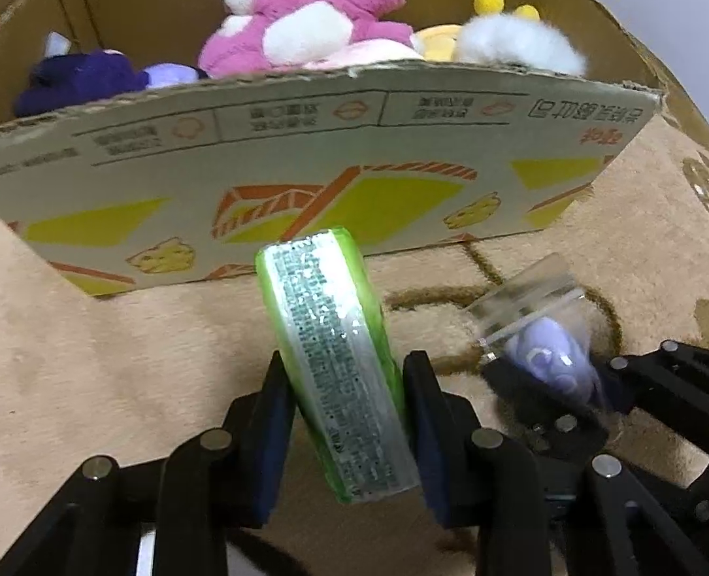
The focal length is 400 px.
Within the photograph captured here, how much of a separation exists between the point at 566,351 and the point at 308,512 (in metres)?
0.12

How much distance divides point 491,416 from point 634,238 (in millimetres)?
152

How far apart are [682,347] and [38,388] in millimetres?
285

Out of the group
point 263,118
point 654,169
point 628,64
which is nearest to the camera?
point 263,118

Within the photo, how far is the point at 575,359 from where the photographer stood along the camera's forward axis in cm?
13.9

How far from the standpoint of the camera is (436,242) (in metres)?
0.18

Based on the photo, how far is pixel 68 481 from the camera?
0.06m

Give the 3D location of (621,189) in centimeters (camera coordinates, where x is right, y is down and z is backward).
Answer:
(18.0, -6.3, -22.2)

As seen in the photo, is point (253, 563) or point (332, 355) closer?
point (332, 355)

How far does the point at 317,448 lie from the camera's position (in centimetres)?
10.0

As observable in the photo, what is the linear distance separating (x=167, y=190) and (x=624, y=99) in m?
0.15

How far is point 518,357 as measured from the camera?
0.501 ft

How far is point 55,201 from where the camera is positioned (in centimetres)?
9.1

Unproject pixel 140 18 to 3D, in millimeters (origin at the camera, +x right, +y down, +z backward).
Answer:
(-116, -143, -158)

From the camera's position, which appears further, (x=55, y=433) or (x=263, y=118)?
(x=55, y=433)

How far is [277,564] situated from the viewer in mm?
132

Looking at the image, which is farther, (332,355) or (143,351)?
(143,351)

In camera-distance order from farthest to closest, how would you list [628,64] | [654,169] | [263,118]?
[654,169] > [628,64] > [263,118]

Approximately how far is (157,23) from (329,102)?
0.537 ft

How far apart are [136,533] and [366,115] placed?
0.11 m

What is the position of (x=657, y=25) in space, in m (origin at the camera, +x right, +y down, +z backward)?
(0.733, -0.607, -0.595)

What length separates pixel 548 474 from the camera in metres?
0.07

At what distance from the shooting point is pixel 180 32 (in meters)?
0.18
